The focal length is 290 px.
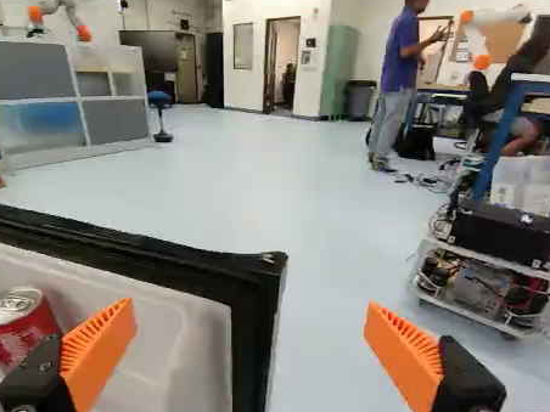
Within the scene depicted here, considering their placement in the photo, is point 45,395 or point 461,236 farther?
point 461,236

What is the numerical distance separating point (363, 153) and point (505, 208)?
3289 millimetres

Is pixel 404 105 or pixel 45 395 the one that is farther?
pixel 404 105

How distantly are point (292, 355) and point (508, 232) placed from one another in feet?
3.00

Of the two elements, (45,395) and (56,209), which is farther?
(56,209)

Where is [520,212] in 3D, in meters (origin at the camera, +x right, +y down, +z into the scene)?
(0.967, 0.031, 1.214)

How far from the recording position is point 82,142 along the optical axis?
3.53 metres

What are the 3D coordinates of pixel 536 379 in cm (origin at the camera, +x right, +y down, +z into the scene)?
(96.4, 64.2, 104.6)

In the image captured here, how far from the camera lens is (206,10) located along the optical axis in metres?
8.18

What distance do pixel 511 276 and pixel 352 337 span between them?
2.163 feet

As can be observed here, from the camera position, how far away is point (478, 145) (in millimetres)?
3160

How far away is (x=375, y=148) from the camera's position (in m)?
3.57

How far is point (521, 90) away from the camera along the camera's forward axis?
169.5 centimetres

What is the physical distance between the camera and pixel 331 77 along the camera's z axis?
267.54 inches

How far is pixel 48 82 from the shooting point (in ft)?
10.20

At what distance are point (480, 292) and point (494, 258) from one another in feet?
0.65

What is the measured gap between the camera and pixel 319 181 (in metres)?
3.13
